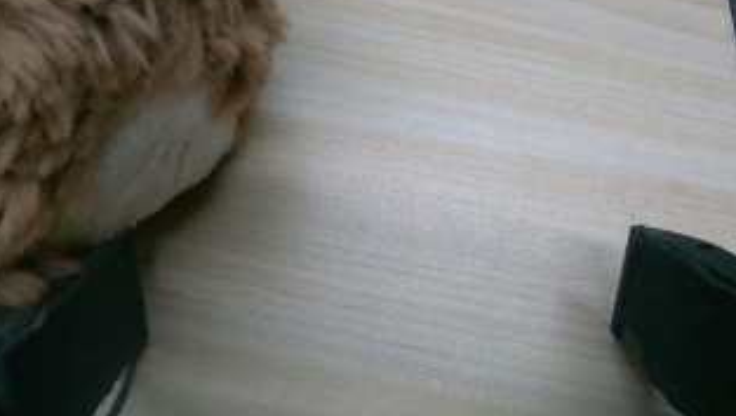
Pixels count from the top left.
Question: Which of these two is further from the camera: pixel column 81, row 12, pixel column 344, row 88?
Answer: Pixel column 344, row 88.

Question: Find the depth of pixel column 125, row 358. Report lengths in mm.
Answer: Approximately 78 mm.

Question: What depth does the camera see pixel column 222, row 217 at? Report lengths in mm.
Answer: Approximately 110 mm.

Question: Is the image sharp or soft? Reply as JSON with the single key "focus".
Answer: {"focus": "soft"}

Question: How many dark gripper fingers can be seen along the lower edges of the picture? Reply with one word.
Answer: Two

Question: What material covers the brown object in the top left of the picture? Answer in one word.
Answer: Fur

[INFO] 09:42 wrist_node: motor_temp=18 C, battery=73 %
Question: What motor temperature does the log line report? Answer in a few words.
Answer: 18 C

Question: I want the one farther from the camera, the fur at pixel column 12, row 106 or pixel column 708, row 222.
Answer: Pixel column 708, row 222.

